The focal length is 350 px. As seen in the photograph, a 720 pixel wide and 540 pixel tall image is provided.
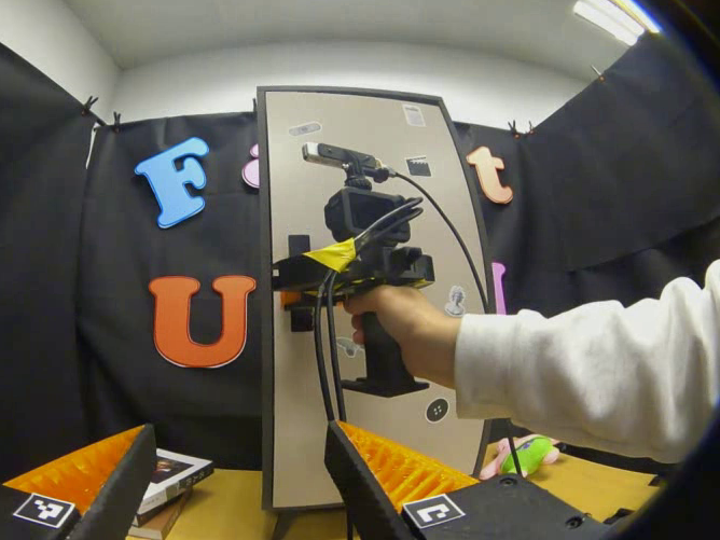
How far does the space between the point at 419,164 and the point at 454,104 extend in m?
1.515

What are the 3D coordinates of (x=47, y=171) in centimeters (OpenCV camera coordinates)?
(-86.4, -34.5, 65.0)

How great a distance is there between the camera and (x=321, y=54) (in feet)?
5.625

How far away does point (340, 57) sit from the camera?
5.664ft

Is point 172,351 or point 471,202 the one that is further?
point 172,351

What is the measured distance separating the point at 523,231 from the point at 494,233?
160 mm

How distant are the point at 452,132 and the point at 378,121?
165mm

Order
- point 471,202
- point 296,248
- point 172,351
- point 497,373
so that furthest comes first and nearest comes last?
1. point 172,351
2. point 471,202
3. point 296,248
4. point 497,373

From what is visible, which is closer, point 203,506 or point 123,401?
point 203,506

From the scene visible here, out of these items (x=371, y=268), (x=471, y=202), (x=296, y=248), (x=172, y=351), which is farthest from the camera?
(x=172, y=351)

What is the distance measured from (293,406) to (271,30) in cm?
227.4

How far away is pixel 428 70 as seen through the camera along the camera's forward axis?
179.5cm

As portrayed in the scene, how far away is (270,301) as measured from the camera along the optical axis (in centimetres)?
47.6

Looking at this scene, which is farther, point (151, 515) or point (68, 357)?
point (68, 357)

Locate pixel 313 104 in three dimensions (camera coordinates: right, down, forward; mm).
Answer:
(-67, -359, 588)

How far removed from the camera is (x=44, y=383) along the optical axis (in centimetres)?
55.6

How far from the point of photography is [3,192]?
50.1 centimetres

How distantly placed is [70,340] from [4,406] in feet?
0.989

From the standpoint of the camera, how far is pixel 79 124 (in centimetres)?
77.7

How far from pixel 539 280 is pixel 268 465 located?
125.7 centimetres

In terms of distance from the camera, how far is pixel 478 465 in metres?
0.517

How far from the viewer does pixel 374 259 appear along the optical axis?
1.111 feet

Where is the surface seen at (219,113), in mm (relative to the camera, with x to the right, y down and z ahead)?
(-485, -682, 1101)
